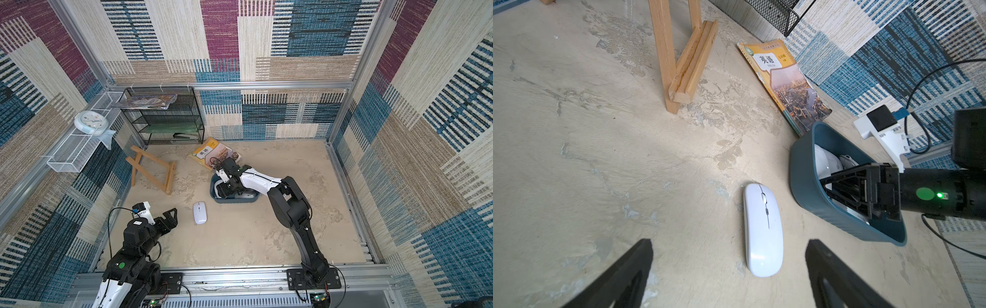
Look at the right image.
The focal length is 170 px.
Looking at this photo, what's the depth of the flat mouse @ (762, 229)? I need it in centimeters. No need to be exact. 22
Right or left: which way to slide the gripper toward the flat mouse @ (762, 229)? right
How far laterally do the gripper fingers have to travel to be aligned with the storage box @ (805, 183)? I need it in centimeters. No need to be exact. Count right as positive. 12
